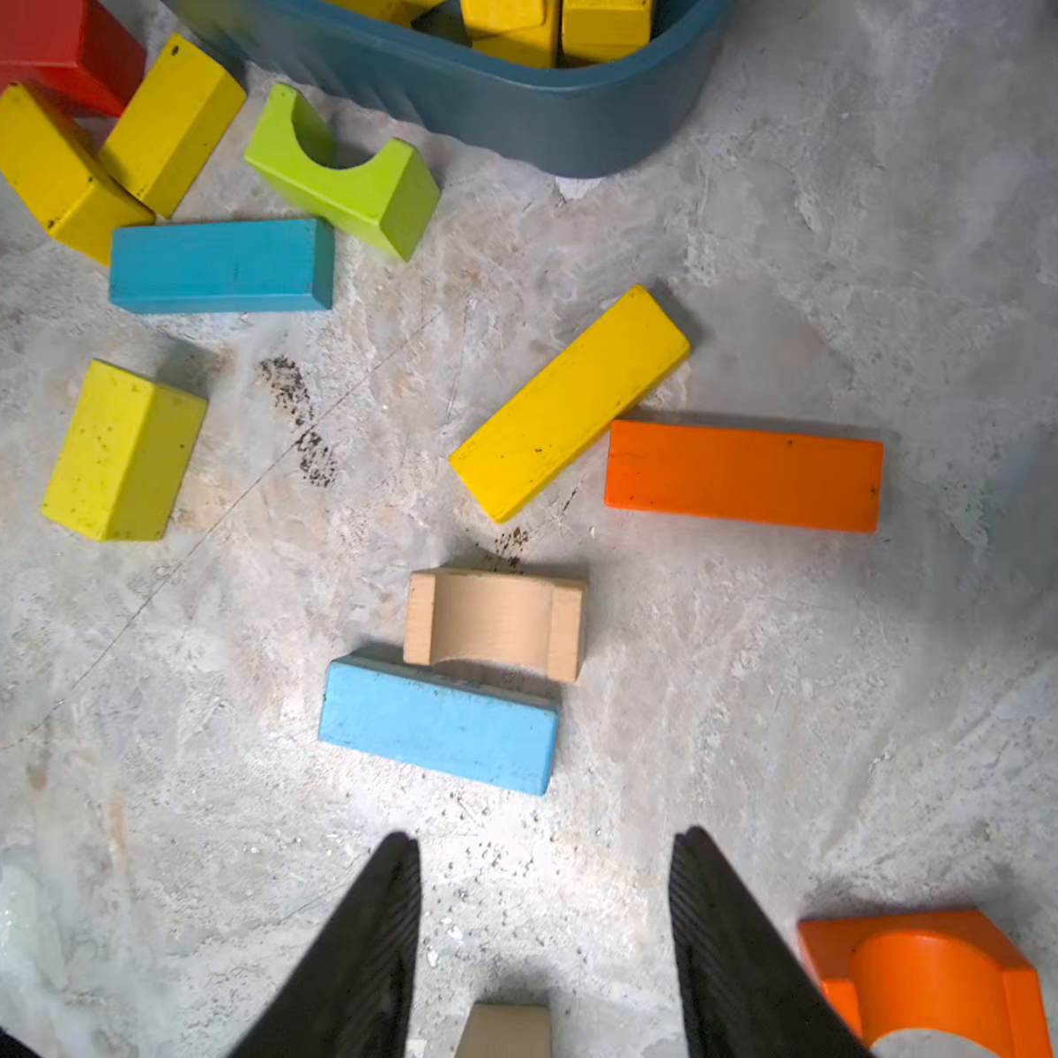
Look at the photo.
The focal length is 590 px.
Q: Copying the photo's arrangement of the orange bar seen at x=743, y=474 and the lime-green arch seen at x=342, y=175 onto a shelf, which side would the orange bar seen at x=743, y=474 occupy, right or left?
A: right
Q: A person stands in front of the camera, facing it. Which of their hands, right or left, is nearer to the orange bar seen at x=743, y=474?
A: left
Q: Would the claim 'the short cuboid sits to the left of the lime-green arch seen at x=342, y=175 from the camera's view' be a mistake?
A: no
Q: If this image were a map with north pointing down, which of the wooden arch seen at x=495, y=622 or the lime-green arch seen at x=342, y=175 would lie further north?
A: the wooden arch
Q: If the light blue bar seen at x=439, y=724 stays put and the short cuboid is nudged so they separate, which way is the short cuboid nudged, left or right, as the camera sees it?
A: left
